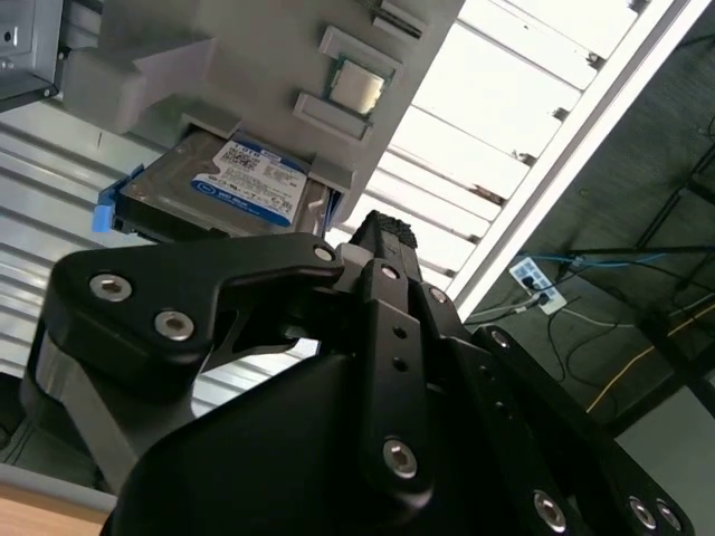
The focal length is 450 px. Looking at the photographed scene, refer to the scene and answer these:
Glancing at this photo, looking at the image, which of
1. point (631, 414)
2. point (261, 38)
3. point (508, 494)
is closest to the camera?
point (508, 494)

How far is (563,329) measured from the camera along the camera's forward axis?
59.07 inches

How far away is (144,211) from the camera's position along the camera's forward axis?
0.214 metres

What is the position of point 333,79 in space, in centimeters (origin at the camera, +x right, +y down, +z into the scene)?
(-1.5, -13.1, 31.1)

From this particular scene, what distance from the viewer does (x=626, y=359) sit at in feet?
5.104

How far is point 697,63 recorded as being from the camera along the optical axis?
3.486ft

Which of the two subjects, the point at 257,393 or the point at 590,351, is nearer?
the point at 257,393

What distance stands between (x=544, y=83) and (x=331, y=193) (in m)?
0.177

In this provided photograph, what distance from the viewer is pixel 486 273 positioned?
1.343 ft

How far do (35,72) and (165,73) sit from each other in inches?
5.89

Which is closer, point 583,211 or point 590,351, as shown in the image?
point 583,211

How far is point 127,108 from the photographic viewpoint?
0.661ft

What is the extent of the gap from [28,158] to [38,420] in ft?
1.226

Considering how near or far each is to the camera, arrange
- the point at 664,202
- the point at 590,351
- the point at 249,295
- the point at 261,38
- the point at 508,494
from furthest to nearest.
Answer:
1. the point at 590,351
2. the point at 664,202
3. the point at 261,38
4. the point at 249,295
5. the point at 508,494

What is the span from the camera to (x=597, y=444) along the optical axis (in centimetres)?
9.2

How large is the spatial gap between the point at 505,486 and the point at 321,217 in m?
0.232

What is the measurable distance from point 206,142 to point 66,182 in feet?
0.558

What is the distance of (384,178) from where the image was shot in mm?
365

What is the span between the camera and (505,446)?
0.246 feet

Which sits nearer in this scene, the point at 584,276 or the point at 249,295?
the point at 249,295

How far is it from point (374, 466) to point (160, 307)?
4.3cm

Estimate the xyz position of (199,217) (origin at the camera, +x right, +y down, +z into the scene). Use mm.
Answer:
(-78, -25, 222)

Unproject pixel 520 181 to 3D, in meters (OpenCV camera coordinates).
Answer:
(0.136, -0.070, 0.364)
